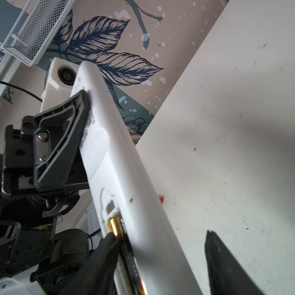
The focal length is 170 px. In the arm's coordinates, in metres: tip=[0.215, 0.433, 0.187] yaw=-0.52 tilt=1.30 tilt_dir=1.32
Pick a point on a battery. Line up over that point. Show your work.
Battery: pixel (122, 234)
Spot straight below the gripper: (160, 239)
Offset right in the picture ≈ -0.011 m
Offset up in the picture ≈ 0.001 m
Picture right, in the arm's axes = (cos(yaw), sin(yaw)) = (cos(-0.52), sin(-0.52)) = (0.868, -0.497)
Picture up, in the arm's axes = (-sin(yaw), cos(yaw)) = (0.497, 0.868)
Move = offset right × picture right + offset up × picture up = -0.011 × (0.868, -0.497) + 0.001 × (0.497, 0.868) = (-0.009, 0.006) m
Target = tip + move = (0.215, 0.433) + (-0.009, 0.006) = (0.206, 0.439) m
Distance to move = √((-0.009)² + 0.006²) = 0.011 m
Lined up before moving (within 0.02 m)? 0.011 < 0.02, so yes
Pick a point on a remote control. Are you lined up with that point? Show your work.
Remote control: pixel (121, 158)
Spot straight below the gripper: (160, 239)
Offset right in the picture ≈ 0.003 m
Offset up in the picture ≈ 0.034 m
Picture right, in the arm's axes = (cos(yaw), sin(yaw)) = (cos(-0.52), sin(-0.52)) = (0.868, -0.497)
Picture up, in the arm's axes = (-sin(yaw), cos(yaw)) = (0.497, 0.868)
Move = offset right × picture right + offset up × picture up = 0.003 × (0.868, -0.497) + 0.034 × (0.497, 0.868) = (0.020, 0.028) m
Target = tip + move = (0.215, 0.433) + (0.020, 0.028) = (0.235, 0.461) m
Distance to move = √(0.020² + 0.028²) = 0.034 m
Lined up (within 0.02 m)? 0.034 ≥ 0.02, so no
